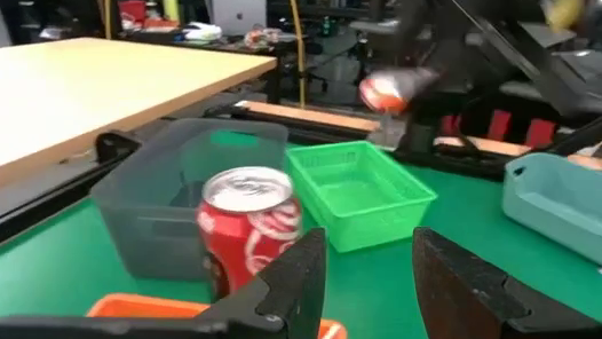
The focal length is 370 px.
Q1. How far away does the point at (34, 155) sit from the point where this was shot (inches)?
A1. approx. 20 inches

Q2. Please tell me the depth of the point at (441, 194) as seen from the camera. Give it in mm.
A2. approx. 472 millimeters

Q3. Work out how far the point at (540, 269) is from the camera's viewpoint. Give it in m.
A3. approx. 0.35 meters

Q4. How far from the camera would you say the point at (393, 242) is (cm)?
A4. approx. 38 centimeters

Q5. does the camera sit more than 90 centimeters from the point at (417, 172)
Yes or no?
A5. no

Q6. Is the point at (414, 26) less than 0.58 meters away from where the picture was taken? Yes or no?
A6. yes

